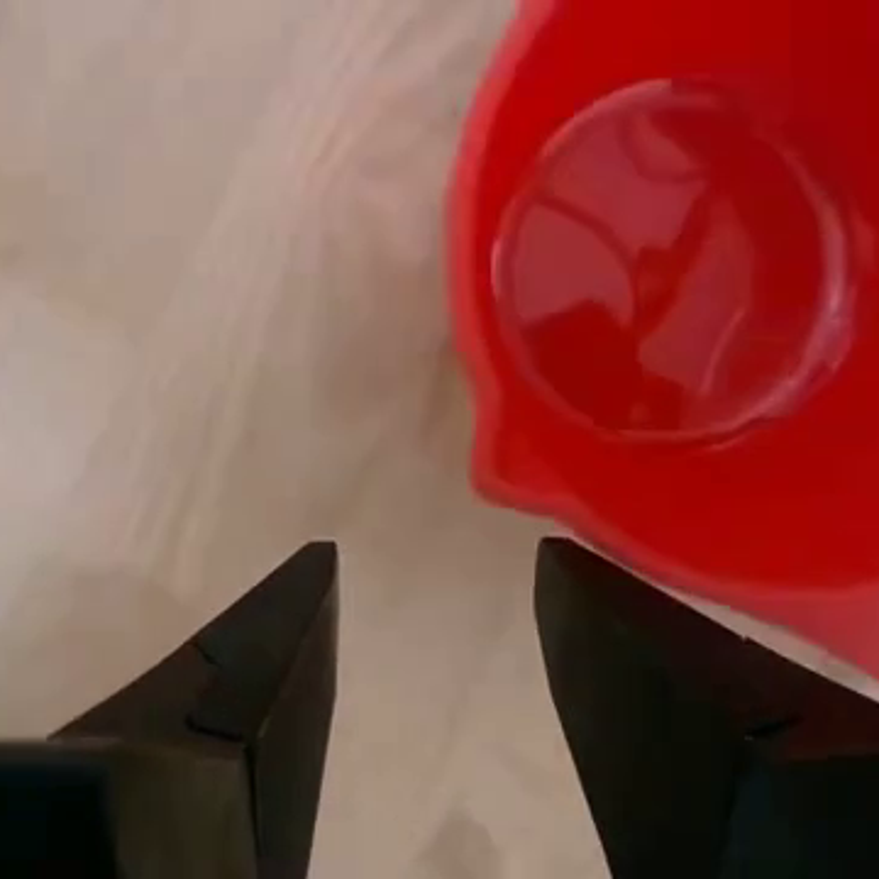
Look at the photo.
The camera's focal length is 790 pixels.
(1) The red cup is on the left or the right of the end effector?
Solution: right
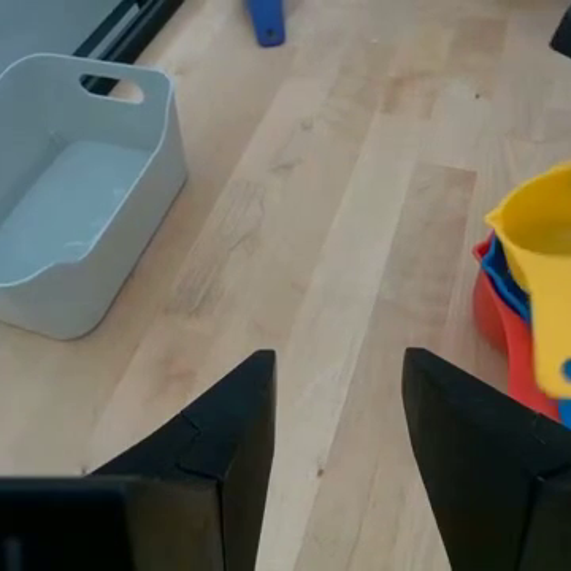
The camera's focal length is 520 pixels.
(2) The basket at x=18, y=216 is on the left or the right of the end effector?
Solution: left
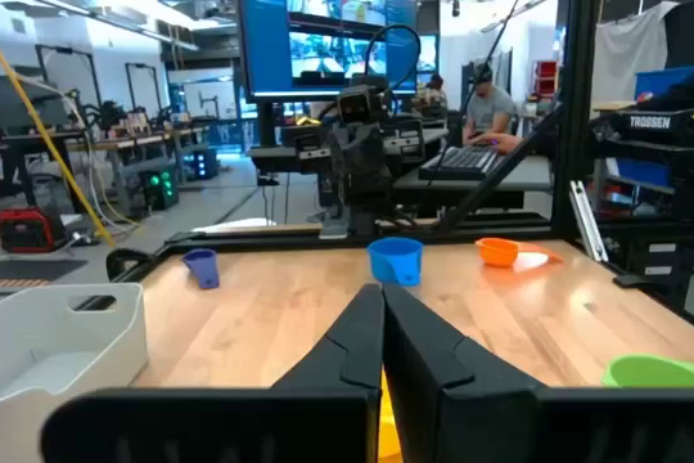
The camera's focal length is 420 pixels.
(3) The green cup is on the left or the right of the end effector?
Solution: right
